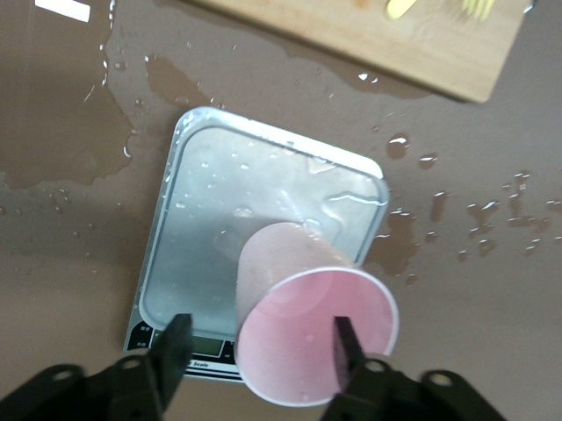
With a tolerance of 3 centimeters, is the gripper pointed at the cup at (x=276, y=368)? Yep
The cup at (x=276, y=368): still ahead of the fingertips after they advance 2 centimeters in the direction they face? Nope
